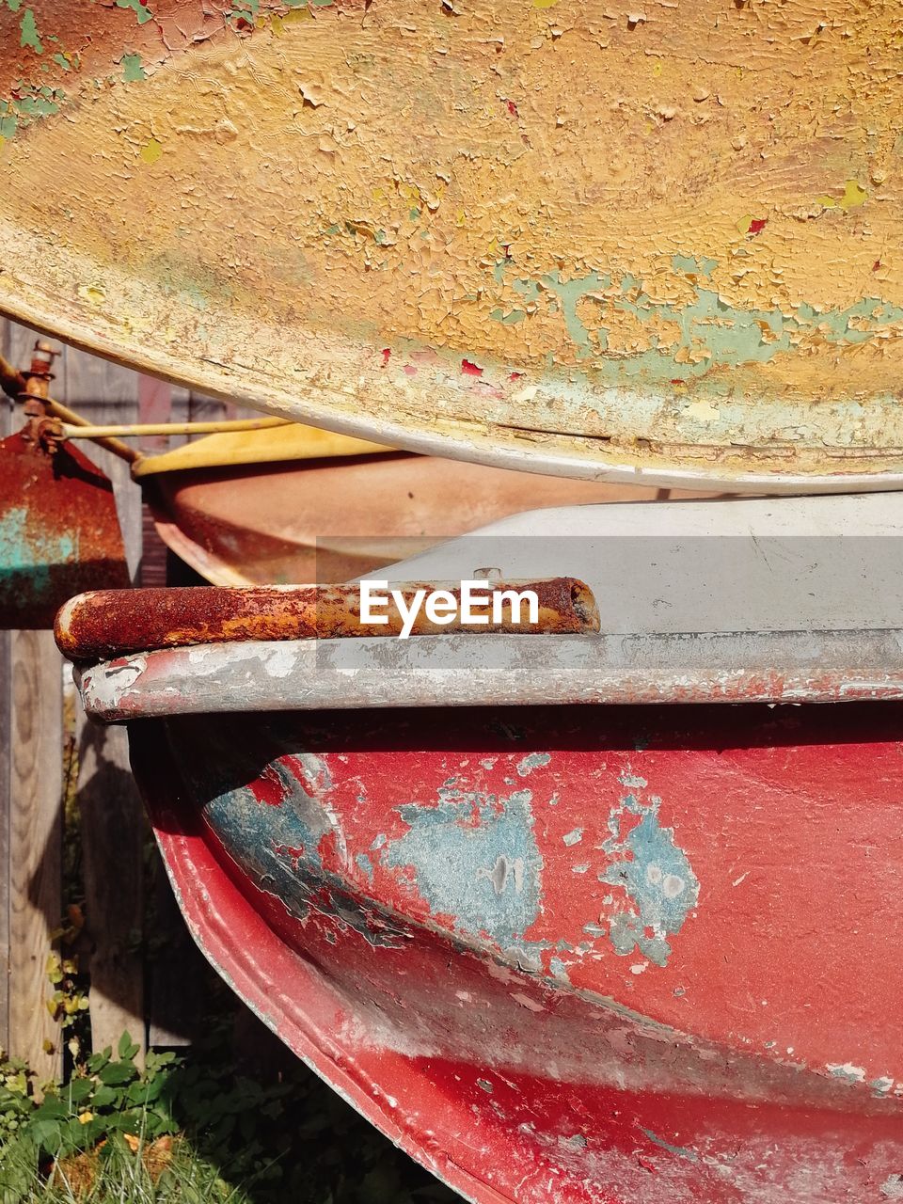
Please report the distance between the lens and the weathered wood plank at (33, 841). Measure in metres. Format: JSON Answer: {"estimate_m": 3.53}
